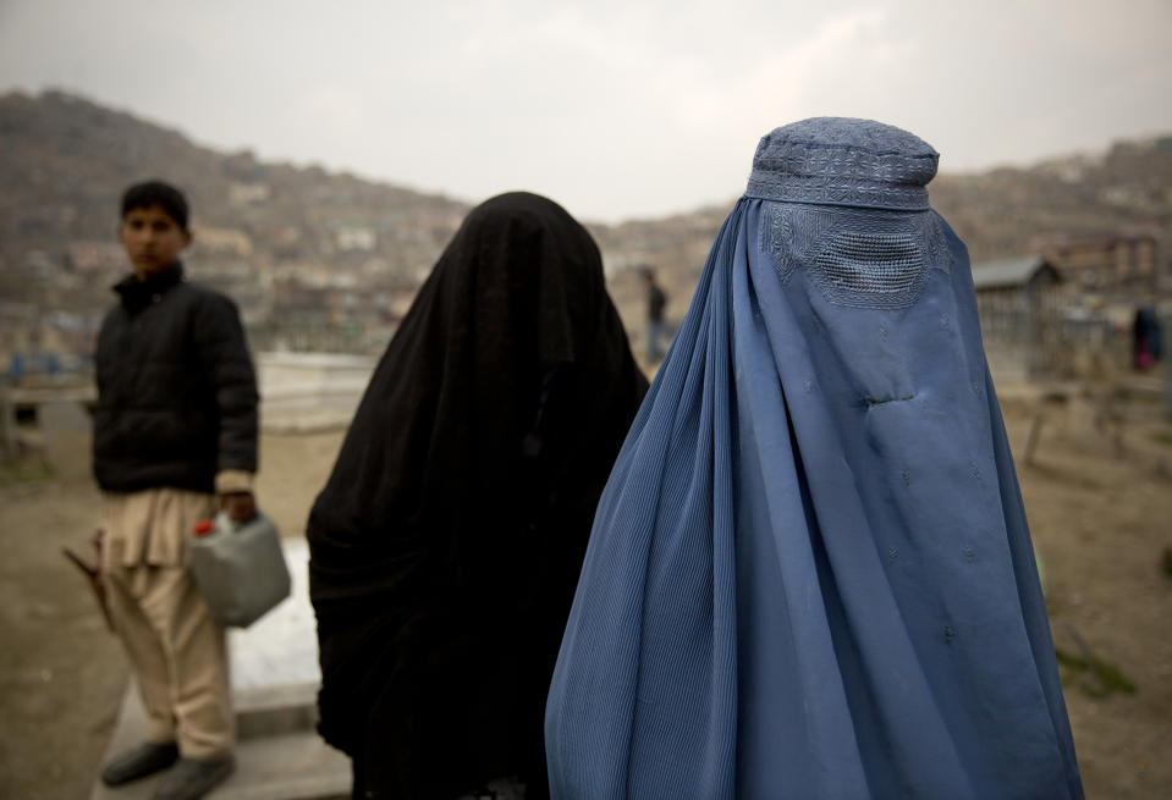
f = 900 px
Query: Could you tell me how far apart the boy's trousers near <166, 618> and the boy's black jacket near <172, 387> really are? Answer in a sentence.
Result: It's about 0.61 m.
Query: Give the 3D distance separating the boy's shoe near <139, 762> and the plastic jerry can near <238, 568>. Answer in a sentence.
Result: They're about 0.71 m apart.
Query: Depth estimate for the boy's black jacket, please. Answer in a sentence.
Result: It's 2.37 m away.
